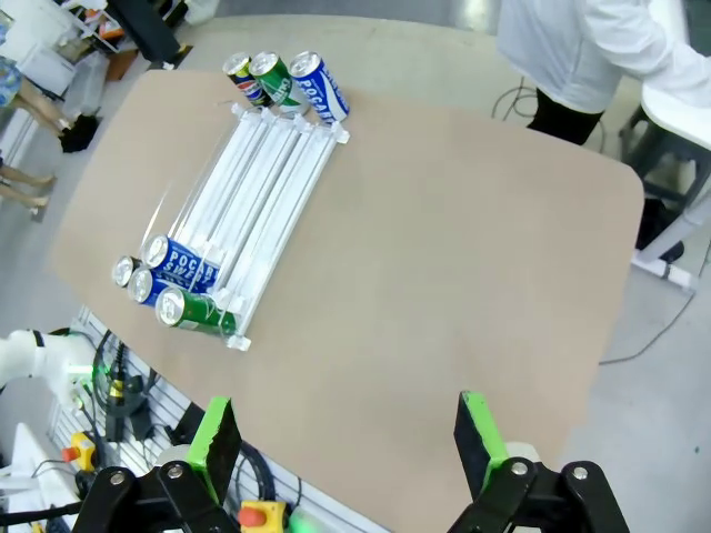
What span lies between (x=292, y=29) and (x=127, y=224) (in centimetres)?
178.7

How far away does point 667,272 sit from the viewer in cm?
113.8

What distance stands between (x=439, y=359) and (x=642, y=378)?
1.127 m

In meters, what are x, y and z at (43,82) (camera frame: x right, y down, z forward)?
(-2.653, -1.655, 2.381)

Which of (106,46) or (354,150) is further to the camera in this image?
(106,46)

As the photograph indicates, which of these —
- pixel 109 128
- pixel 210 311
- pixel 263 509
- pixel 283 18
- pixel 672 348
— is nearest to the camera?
pixel 210 311

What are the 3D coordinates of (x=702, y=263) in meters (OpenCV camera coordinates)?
(1.319, -0.055, 1.137)

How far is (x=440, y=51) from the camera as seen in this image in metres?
1.645

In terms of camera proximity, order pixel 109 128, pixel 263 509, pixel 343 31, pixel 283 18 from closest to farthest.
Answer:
pixel 263 509 → pixel 109 128 → pixel 343 31 → pixel 283 18

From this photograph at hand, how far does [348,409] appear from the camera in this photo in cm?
52.9

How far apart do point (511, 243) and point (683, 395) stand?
120.9 cm

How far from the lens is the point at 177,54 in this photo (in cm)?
219.2

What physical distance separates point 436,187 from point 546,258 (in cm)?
18.4

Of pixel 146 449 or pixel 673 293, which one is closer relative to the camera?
pixel 146 449

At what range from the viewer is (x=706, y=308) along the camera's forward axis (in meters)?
1.102

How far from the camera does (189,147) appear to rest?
0.748 m

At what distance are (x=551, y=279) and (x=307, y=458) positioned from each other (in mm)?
412

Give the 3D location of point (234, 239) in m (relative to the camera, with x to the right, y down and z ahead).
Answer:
(-0.201, -0.064, 0.643)

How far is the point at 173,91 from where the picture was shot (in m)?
0.823

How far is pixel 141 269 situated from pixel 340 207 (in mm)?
307

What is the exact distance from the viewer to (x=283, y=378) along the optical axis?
56.9 centimetres

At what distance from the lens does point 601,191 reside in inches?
19.03
